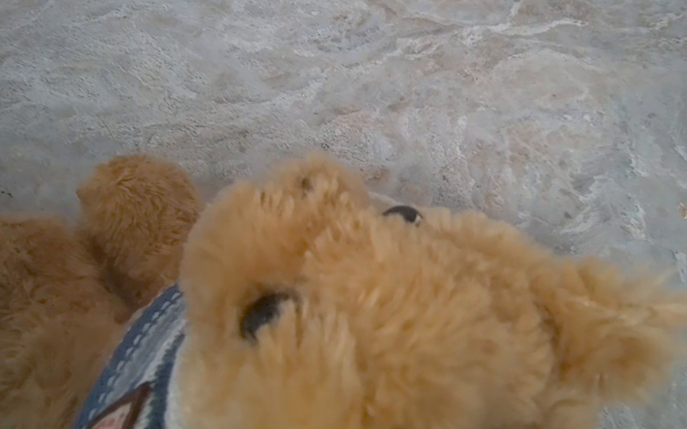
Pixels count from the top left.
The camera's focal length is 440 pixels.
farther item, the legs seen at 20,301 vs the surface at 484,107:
surface at 484,107
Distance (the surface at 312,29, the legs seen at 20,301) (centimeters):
27.3
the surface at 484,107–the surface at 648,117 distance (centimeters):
13.4
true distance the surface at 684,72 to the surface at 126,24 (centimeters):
47.0
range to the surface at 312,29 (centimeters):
37.5
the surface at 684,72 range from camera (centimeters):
36.4
